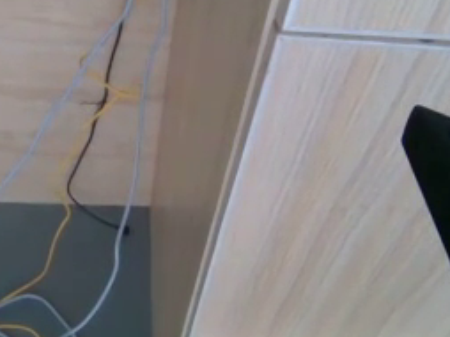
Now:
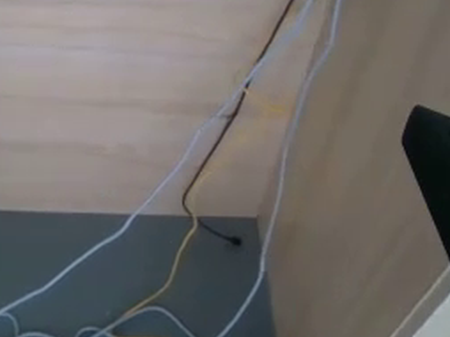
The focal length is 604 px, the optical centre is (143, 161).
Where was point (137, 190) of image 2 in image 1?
[24, 179]
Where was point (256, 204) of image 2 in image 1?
[146, 194]
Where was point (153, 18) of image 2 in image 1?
[3, 3]
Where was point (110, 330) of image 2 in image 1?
out of view
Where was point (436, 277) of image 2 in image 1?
[204, 256]
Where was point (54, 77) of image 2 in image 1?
out of view
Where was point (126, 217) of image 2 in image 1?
[16, 205]
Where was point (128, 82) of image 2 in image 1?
out of view
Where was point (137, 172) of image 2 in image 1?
[21, 160]
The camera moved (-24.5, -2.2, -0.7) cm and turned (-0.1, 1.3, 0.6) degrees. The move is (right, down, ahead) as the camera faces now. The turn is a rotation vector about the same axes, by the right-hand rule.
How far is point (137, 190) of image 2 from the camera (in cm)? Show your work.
Same point in image 1: (24, 179)
Lens distortion: small
Without the rotation = (24, 179) rotated by (0.1, -1.3, -0.6) degrees = (10, 179)
Parallax in x = 10 - 137 = -127 px
Pixels from centre = 10 - 143 = -133 px
Depth = (focal length * move right - pixels from centre * move ahead) / parallax = (604 * (-24.5) - (-133) * (-0.7)) / (-127) = (-14798 - 93.1) / (-127) = -14891.1 / (-127) = 117.3 cm
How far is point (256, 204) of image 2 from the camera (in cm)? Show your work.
Same point in image 1: (146, 194)
Lens distortion: small
Without the rotation = (146, 194) rotated by (0.1, -1.3, -0.6) degrees = (133, 193)
Parallax in x = 133 - 256 = -123 px
Pixels from centre = 133 - 143 = -10 px
Depth = (focal length * move right - pixels from centre * move ahead) / parallax = (604 * (-24.5) - (-10) * (-0.7)) / (-123) = (-14798 - 7) / (-123) = -14805 / (-123) = 120.4 cm
